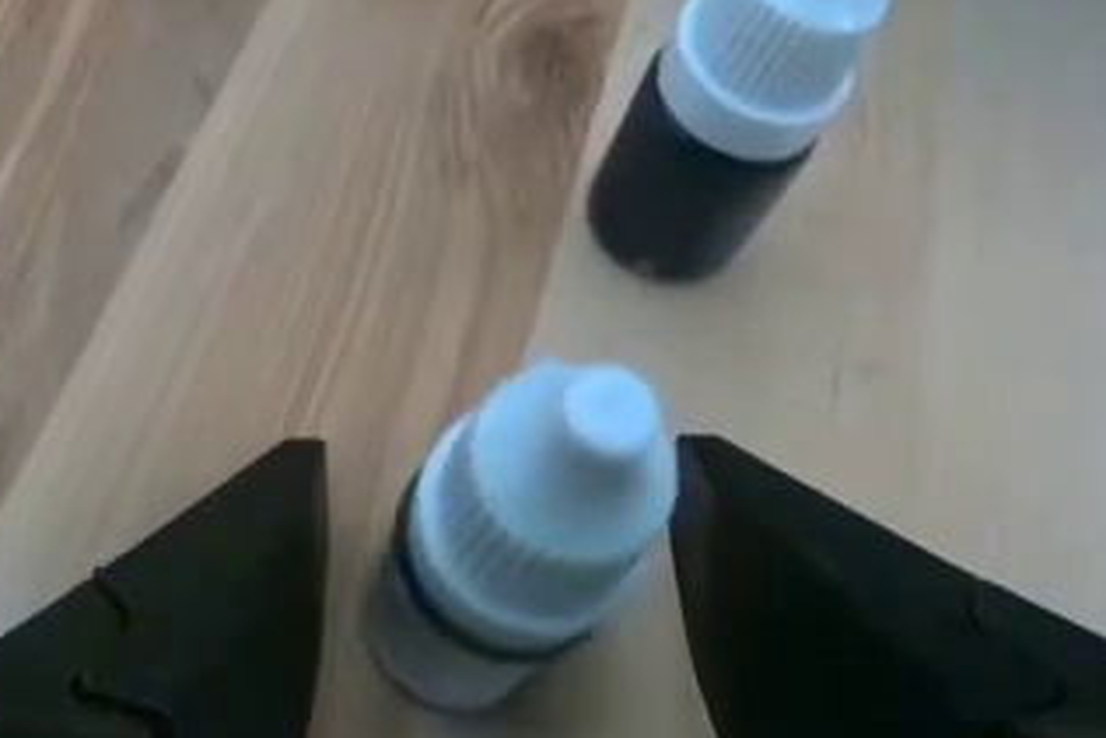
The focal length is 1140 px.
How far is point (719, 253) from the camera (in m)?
0.129
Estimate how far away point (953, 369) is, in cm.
13.3
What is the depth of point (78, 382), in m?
0.117
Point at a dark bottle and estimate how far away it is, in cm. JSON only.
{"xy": [750, 82], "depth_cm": 10.7}
